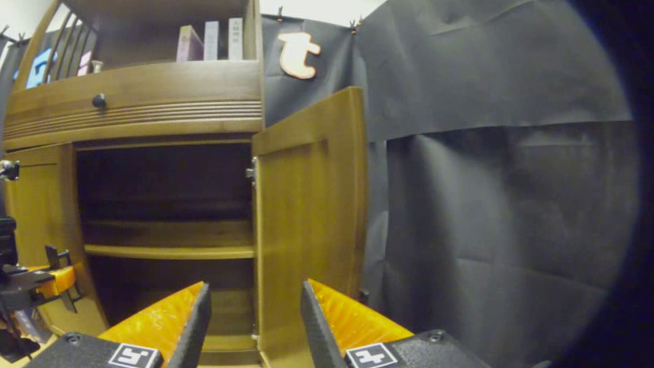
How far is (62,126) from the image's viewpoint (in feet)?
0.812

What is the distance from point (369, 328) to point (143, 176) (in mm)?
793

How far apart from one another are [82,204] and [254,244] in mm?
646

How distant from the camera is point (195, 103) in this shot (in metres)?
0.350

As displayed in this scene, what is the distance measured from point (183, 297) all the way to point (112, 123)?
0.369 metres

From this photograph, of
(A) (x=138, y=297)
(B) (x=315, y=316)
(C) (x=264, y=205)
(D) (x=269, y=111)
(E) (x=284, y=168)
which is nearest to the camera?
(B) (x=315, y=316)

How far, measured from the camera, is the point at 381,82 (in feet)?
3.524

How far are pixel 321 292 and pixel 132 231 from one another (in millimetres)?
572

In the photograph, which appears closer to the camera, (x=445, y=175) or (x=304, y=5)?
(x=445, y=175)

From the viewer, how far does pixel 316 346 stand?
0.093 m

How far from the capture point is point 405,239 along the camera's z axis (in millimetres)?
944

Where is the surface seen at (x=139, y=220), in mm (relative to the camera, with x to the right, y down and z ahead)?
(-529, 125, 582)

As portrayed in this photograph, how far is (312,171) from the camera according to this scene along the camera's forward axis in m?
0.214

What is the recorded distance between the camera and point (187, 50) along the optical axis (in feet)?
1.844

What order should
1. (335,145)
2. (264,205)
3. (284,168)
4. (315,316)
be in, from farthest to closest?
(264,205), (284,168), (335,145), (315,316)

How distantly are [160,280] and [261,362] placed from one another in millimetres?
448

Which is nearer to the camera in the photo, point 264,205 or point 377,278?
point 264,205

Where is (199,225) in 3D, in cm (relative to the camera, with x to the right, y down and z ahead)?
(-33.1, 12.7, 60.4)

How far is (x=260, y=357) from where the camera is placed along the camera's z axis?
1.532 ft

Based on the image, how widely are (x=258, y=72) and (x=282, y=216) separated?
0.948ft

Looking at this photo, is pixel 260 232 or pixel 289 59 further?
pixel 289 59

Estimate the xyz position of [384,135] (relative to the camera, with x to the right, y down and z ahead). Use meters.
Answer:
(0.254, -0.232, 1.071)

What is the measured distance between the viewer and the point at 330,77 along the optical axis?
3.899 feet
